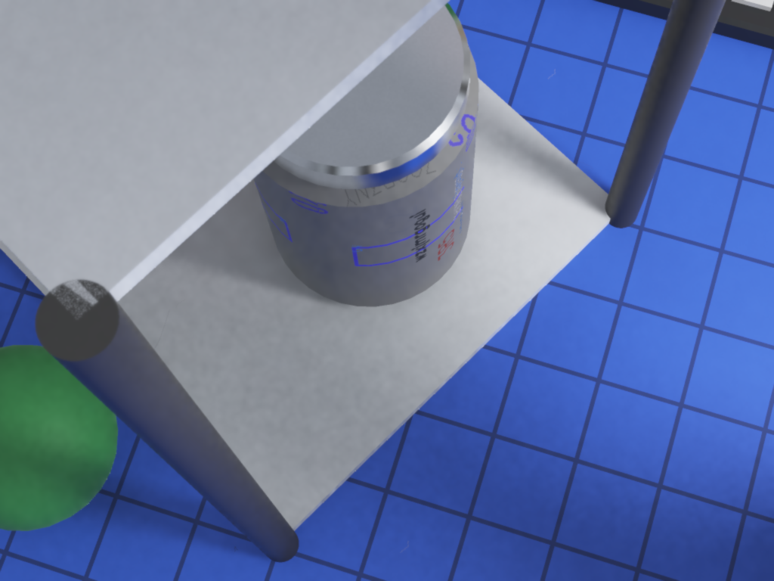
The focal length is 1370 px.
Judging from the image, how far is the surface at (367, 104) from the surface at (366, 215)? (in centimetres) Reply in plain English. Answer: About 3.8 cm.
am i right that the jar at (382, 175) is further from camera than the surface at (301, 340) Answer: no
Report the depth value at the surface at (255, 478). (in centimetres) Reply in plain English. Answer: Close to 51.6 cm.
depth of the surface at (436, 252)
(in centimetres) Reply in plain English. Answer: It's roughly 49.6 cm from the lens.
How distant is the jar at (382, 175) from the surface at (436, 252)? (in centimetres) Reply in plain English. Answer: Roughly 8.9 cm.
Tell me how far into the scene the surface at (366, 215) sits, measured from the camera. (in centimetres) Reply in plain English. Answer: About 43.2 cm.
Estimate the distance from the camera to the surface at (648, 286). (in centimetres) Reply in plain English. Answer: About 54.0 cm from the camera.
What's the distance to the surface at (480, 154) from the camera position? (in centimetres) Reply in plain English. Answer: Approximately 55.2 cm.
